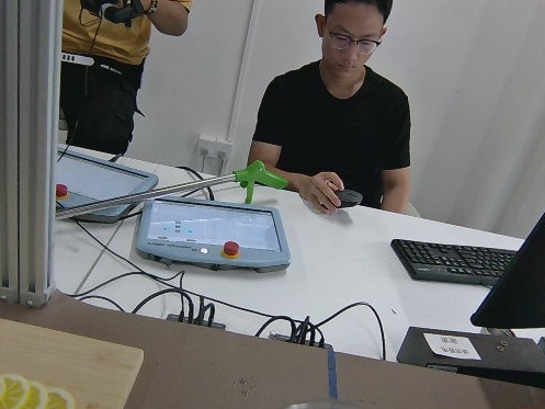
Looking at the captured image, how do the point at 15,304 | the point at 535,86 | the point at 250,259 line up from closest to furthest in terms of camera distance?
the point at 15,304
the point at 250,259
the point at 535,86

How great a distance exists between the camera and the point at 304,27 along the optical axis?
2.324 m

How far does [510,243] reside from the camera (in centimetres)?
133.1

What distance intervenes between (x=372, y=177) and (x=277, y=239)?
0.621 metres

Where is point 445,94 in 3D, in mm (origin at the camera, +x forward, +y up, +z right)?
(2454, 533, 841)

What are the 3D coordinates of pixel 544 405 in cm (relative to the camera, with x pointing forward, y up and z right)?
(67.3, -26.7, 36.2)

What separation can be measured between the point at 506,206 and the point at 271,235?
170.1 centimetres

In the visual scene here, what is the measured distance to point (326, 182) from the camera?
125.8 centimetres

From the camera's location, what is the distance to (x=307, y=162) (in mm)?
1554

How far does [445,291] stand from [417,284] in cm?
6.2

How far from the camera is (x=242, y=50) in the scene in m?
2.371

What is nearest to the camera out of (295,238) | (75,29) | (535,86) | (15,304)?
(15,304)

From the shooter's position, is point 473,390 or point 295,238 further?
point 295,238

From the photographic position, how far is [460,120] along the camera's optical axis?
8.226ft

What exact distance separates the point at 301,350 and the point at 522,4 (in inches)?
87.18

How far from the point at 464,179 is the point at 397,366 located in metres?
2.171

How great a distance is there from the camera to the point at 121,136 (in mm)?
1423

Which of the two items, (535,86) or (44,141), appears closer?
(44,141)

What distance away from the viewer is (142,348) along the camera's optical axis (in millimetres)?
614

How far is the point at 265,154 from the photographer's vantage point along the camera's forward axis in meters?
1.548

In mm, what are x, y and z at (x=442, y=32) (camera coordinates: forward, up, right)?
(2323, 793, 782)

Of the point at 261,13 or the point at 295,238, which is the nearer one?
the point at 295,238

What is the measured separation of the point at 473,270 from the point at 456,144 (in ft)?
5.172
